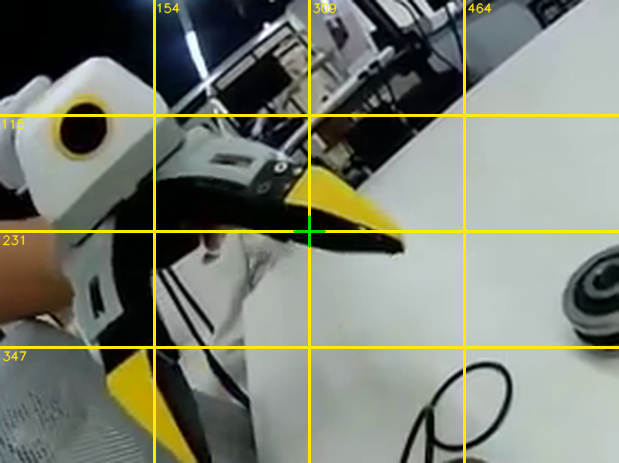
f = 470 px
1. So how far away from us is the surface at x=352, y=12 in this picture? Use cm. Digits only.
74.0
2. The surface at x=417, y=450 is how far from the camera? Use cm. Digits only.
18.0
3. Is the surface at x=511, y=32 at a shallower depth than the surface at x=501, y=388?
No
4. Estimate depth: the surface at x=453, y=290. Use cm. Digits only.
25.8
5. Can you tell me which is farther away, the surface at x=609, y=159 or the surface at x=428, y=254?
surface at x=428, y=254
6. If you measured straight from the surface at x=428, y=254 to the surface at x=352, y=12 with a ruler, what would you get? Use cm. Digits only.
57.2
